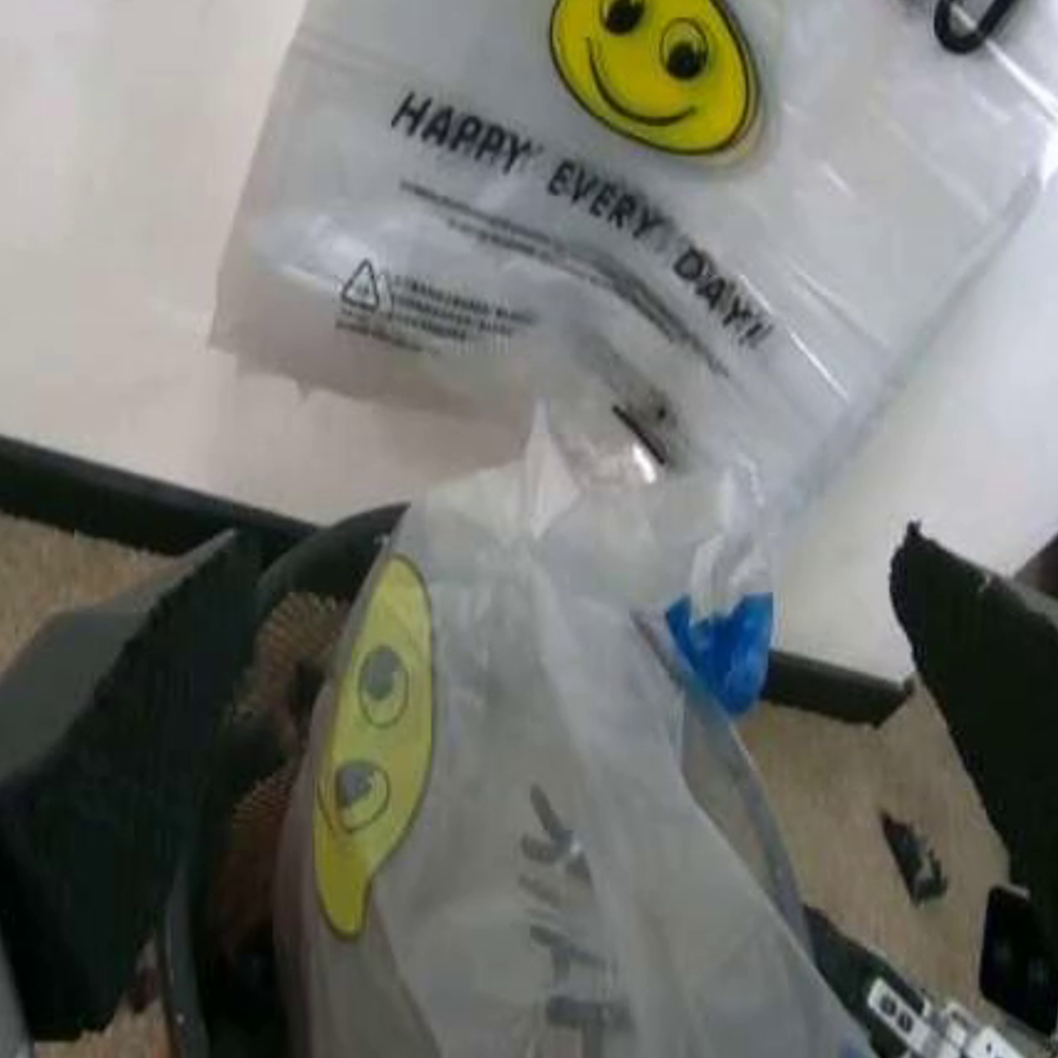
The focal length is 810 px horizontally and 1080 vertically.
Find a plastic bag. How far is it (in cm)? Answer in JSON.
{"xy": [685, 194], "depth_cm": 40.4}
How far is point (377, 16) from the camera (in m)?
0.30
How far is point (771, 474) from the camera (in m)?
0.43
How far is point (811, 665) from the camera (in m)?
0.77
